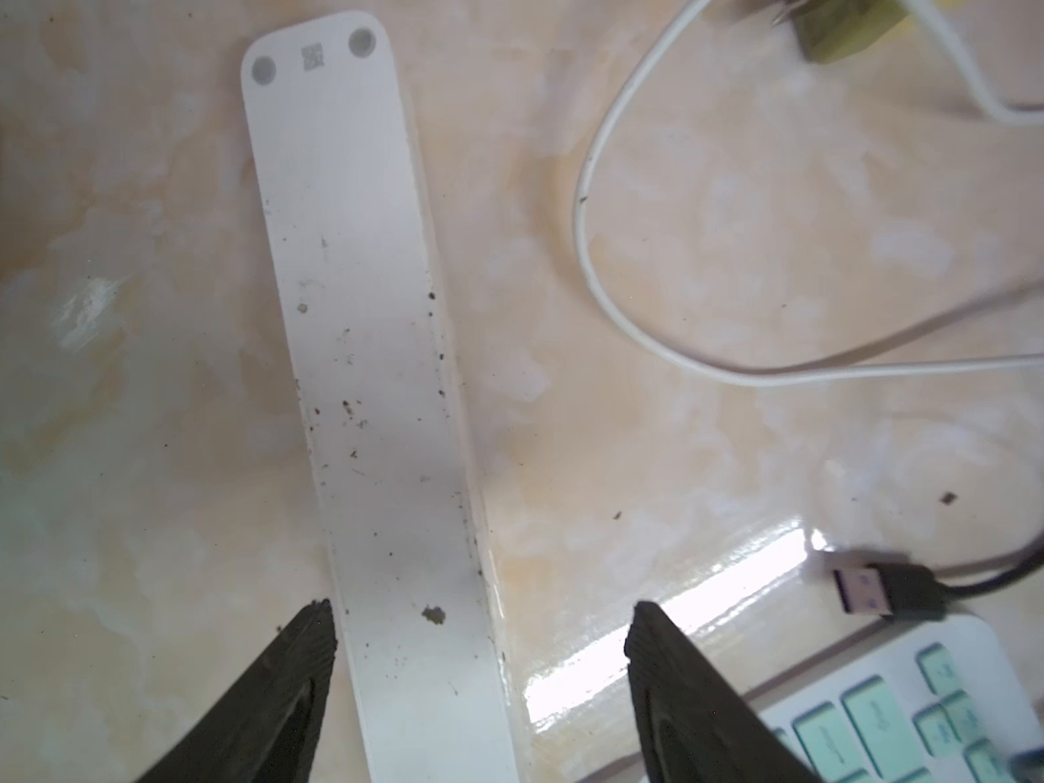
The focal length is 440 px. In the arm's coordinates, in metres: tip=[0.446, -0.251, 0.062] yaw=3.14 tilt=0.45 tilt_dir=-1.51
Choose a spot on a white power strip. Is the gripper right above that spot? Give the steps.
White power strip: at (362, 309)
Going straight down, the gripper lands at: (477, 572)
Offset right in the image ≈ -0.031 m
Offset up in the image ≈ 0.069 m
Image right, in the arm's axes = (cos(yaw), sin(yaw)) = (cos(3.14), sin(3.14)) = (-1.000, 0.002)
Image up, in the arm's axes = (-sin(yaw), cos(yaw)) = (-0.002, -1.000)
Move = offset right × image right + offset up × image up = -0.031 × (-1.000, 0.002) + 0.069 × (-0.002, -1.000) = (0.031, -0.069) m
Goal = tip + move = (0.446, -0.251) + (0.031, -0.069) = (0.477, -0.320) m
Distance to move = √(0.031² + (-0.069)²) = 0.076 m
Lined up (within 0.02 m)? 0.076 ≥ 0.02, so no
